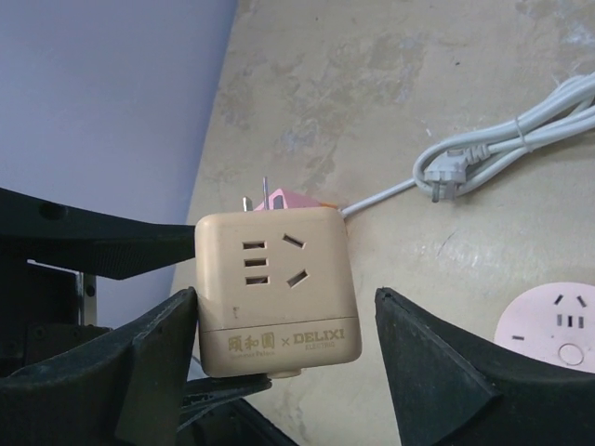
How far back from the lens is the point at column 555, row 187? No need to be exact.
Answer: 325 mm.
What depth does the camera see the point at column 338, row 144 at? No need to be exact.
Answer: 490 mm.
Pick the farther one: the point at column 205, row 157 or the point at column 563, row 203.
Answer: The point at column 205, row 157.
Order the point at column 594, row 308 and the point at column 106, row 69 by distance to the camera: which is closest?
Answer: The point at column 594, row 308.
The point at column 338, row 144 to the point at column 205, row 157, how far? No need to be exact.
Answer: 294 mm.
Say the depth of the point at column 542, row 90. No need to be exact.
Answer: 342 mm.
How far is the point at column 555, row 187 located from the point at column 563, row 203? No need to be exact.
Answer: 15 mm.
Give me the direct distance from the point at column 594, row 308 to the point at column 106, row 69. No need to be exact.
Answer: 663 mm.
